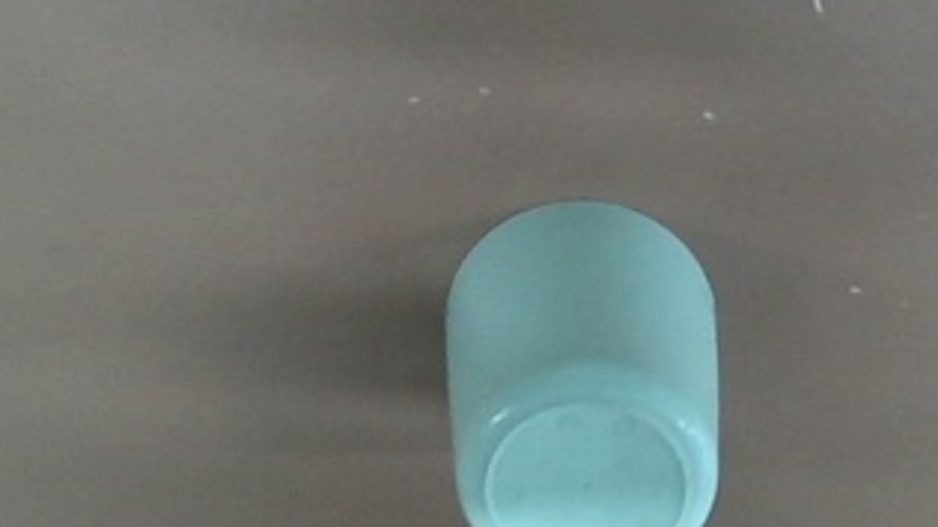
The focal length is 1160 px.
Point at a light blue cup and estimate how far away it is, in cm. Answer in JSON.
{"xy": [582, 340], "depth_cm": 25.3}
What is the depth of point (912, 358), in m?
0.326
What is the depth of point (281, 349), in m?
0.328
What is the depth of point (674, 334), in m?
0.270
